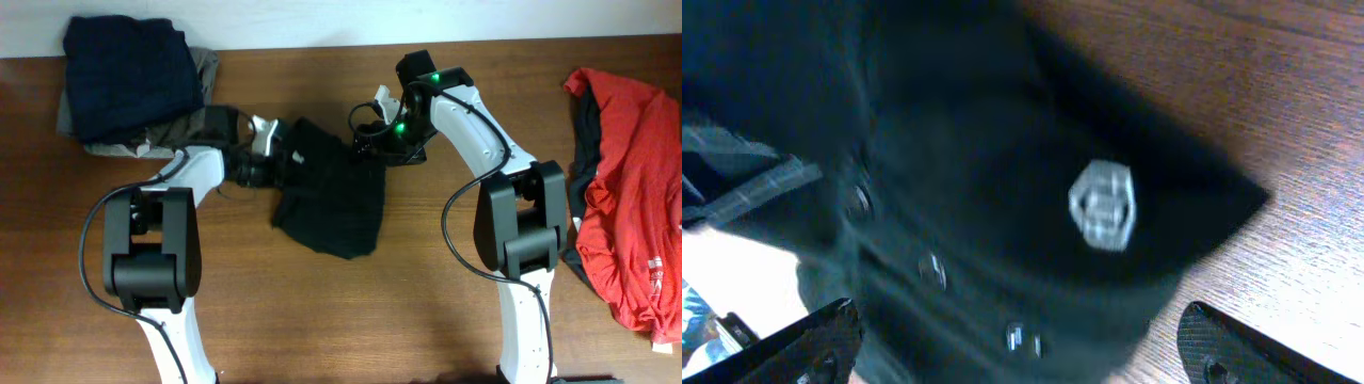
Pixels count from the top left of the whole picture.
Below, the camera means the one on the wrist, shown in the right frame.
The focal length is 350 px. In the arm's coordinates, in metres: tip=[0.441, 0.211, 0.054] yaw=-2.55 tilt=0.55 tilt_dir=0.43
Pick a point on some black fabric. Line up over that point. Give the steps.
Black fabric: pixel (948, 161)
Where the gripper would land: (1097, 232)
Offset right in the picture ≈ -0.065 m
Offset up in the picture ≈ 0.025 m
Picture right, in the arm's axes = (cos(yaw), sin(yaw)) = (cos(-2.55), sin(-2.55)) = (-0.830, -0.558)
Picture up, in the arm's axes = (-sin(yaw), cos(yaw)) = (0.558, -0.830)
Move = offset right · picture right + offset up · picture up = -0.065 · (-0.830, -0.558) + 0.025 · (0.558, -0.830) = (0.068, 0.016) m
Goal = tip + move = (0.441, 0.211) + (0.068, 0.016) = (0.509, 0.227) m
Distance to move = √(0.068² + 0.016²) = 0.070 m
Lined up before moving (within 0.02 m)? 0.070 ≥ 0.02, so no
